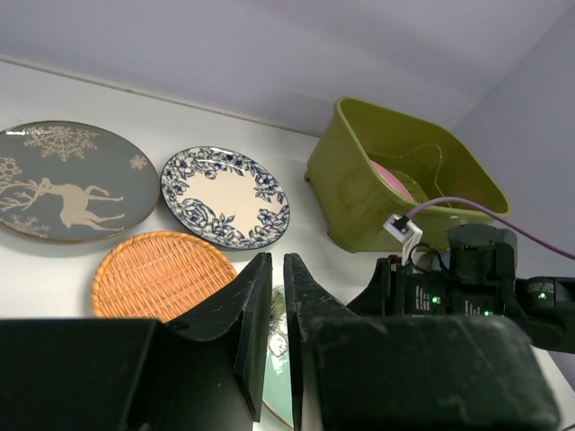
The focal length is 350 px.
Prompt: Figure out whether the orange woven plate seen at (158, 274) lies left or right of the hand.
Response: Left

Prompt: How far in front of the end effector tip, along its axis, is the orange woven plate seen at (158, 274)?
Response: 141 millimeters

